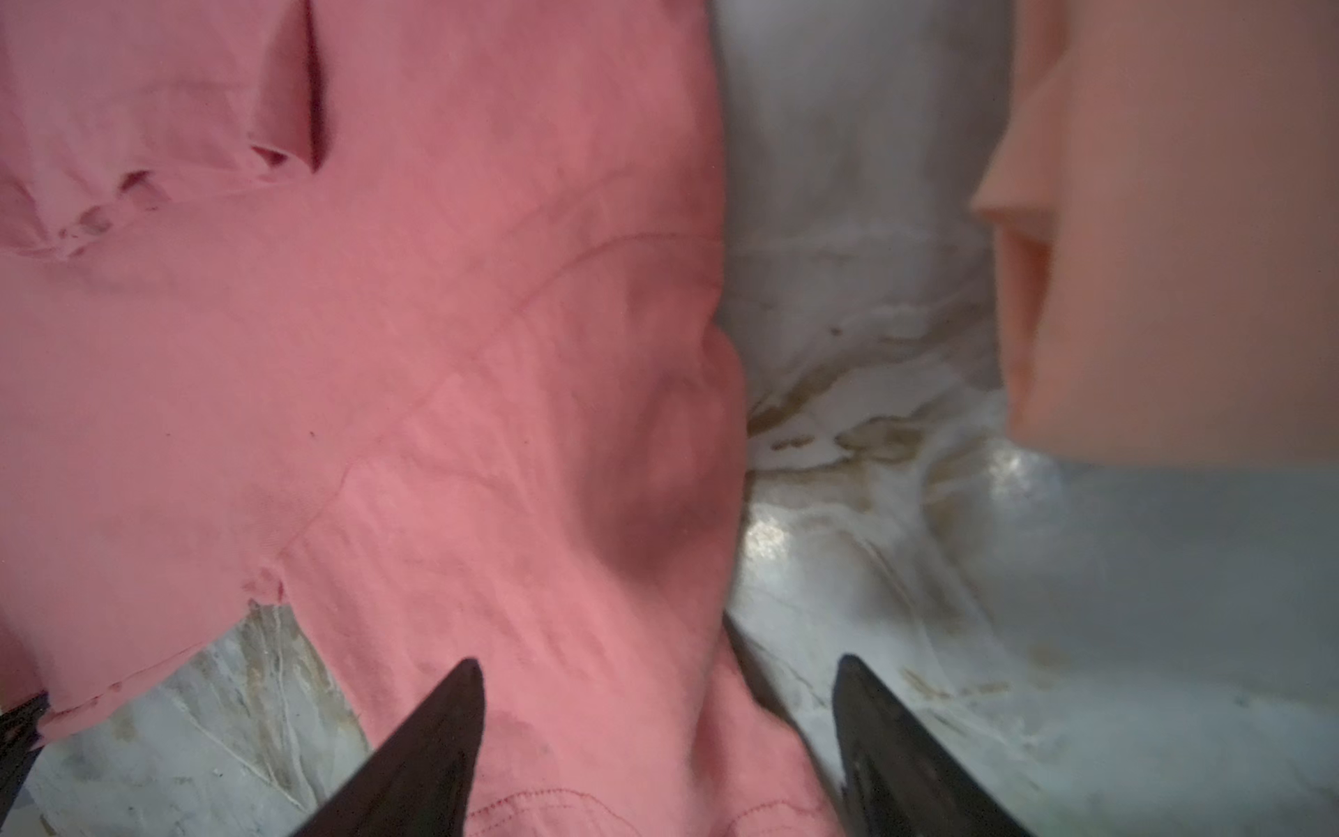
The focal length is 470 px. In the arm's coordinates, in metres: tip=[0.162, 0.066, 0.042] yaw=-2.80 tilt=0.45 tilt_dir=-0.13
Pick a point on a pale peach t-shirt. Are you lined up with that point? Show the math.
Pale peach t-shirt: pixel (1159, 254)
Going straight down, the gripper lands at: (687, 618)
Gap right in the image ≈ 0.060 m
Gap up in the image ≈ 0.075 m
Image right, in the arm's axes = (cos(yaw), sin(yaw)) = (cos(-2.80), sin(-2.80)) = (-0.942, -0.335)
Image up, in the arm's axes = (-sin(yaw), cos(yaw)) = (0.335, -0.942)
Move = gap right × image right + gap up × image up = 0.060 × (-0.942, -0.335) + 0.075 × (0.335, -0.942) = (-0.031, -0.091) m
New position = tip + move = (0.162, 0.066) + (-0.031, -0.091) = (0.131, -0.025) m
Distance to move = √((-0.031)² + (-0.091)²) = 0.096 m
Lined up (within 0.02 m)? 0.096 ≥ 0.02, so no
